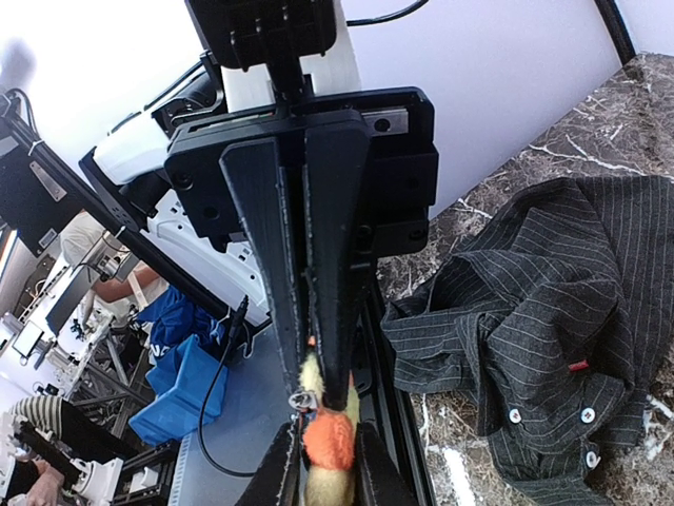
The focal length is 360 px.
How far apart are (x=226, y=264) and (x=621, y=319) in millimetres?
416

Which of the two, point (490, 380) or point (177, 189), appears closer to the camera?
point (177, 189)

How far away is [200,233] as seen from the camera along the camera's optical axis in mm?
148

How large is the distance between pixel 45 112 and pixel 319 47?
27.91 inches

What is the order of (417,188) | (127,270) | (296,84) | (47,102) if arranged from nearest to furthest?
1. (296,84)
2. (417,188)
3. (47,102)
4. (127,270)

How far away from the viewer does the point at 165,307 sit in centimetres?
76.4

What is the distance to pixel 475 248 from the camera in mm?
437

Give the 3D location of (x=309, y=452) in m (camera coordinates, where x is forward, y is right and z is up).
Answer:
(0.073, -0.004, -0.045)

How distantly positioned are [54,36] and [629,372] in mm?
893

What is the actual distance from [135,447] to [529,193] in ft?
11.166

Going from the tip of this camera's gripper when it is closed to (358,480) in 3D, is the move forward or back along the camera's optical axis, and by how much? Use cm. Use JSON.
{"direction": "back", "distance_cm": 2.7}

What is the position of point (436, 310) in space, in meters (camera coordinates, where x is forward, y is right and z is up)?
(0.374, 0.117, -0.061)

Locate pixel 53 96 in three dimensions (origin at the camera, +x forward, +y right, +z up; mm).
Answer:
(490, -509, 291)

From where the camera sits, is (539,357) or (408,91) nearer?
(408,91)

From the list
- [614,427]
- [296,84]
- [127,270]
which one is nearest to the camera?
[296,84]

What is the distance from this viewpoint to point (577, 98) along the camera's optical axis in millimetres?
511

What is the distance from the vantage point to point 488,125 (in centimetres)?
54.5

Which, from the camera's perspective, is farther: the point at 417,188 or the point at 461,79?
the point at 461,79

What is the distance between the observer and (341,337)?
8.6 centimetres

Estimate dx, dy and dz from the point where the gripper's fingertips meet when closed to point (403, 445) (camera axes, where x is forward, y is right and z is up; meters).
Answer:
(0.257, 0.083, -0.157)

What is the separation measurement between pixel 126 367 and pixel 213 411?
3.252 m

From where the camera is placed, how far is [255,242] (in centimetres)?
9.6

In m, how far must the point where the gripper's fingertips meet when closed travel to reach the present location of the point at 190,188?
0.096

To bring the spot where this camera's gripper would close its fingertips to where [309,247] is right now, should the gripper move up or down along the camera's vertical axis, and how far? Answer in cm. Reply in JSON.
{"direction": "up", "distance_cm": 5.4}

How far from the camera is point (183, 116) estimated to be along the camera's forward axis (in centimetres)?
22.4

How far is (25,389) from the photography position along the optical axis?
7.376ft

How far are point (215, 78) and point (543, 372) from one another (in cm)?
29.5
